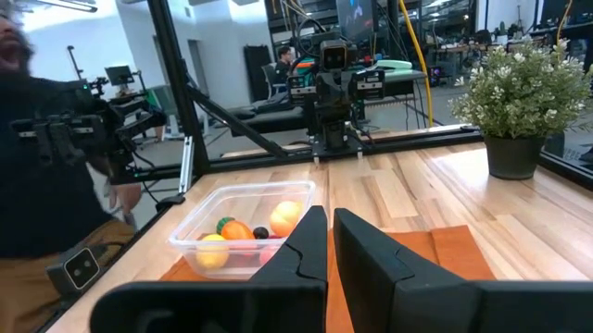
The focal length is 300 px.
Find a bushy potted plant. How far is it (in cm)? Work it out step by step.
Location: (523, 102)
Edge pixels: (486, 56), (551, 134)
Span in pixels = sqrt((551 - 486)^2 + (134 - 56)^2) = 102 px
Actual span: about 15.2 cm
Distance = focal length * actual span / span in pixels = 300 * 15.2 / 102 = 44.7 cm
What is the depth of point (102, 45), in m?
4.50
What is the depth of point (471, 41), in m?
4.25
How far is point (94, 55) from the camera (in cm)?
443.7
